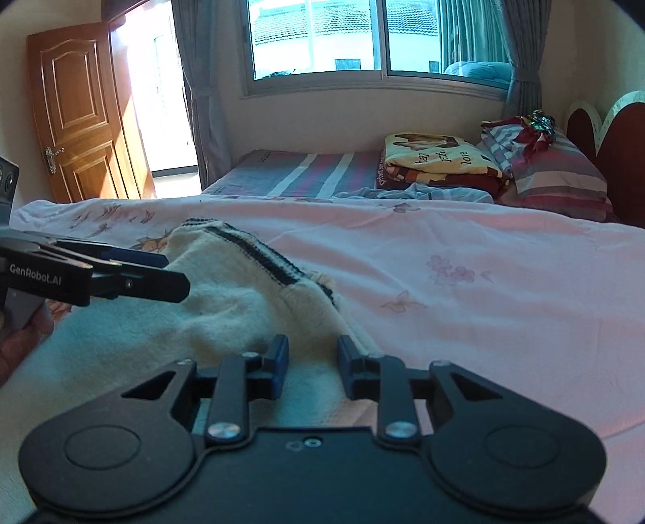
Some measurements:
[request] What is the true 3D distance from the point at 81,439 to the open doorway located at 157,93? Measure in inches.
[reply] Just about 129.9 inches.
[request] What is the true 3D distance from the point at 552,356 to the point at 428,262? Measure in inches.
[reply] Just about 5.4 inches.
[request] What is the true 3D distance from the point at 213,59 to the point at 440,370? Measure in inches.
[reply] Just about 80.0 inches.
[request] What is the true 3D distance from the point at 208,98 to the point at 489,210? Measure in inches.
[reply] Just about 71.9 inches.
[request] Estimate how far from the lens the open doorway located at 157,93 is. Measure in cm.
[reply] Estimated at 230.1 centimeters.
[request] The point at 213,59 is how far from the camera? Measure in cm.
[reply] Estimated at 142.8 centimeters.
